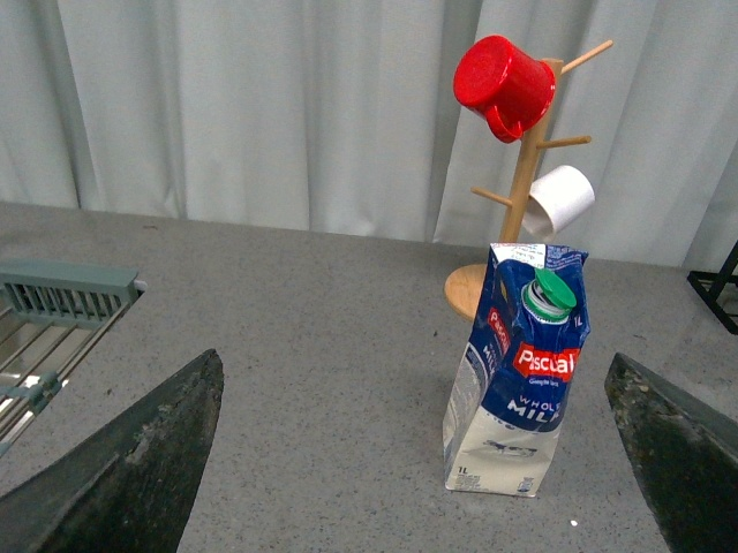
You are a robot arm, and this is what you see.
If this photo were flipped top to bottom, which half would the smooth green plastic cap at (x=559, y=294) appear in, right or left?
Right.

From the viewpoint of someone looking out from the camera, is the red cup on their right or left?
Right.

